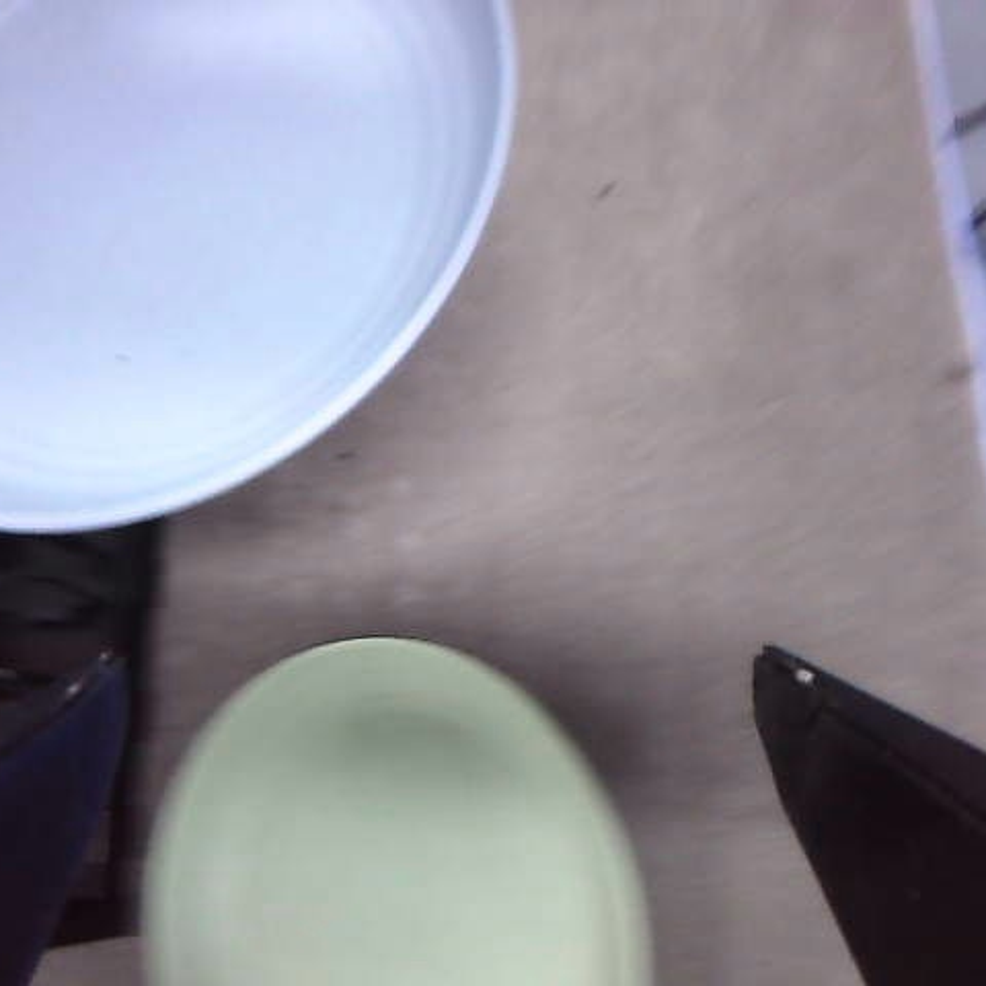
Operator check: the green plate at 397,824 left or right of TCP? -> It's left for the green plate at 397,824.
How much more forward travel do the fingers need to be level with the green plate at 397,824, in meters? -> Approximately 0.183 m.
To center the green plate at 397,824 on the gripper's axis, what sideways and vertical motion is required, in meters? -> The gripper should go 0.018 m to the left and 0.178 m down.
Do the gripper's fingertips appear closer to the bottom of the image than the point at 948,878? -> No.
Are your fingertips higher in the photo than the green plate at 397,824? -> Yes.
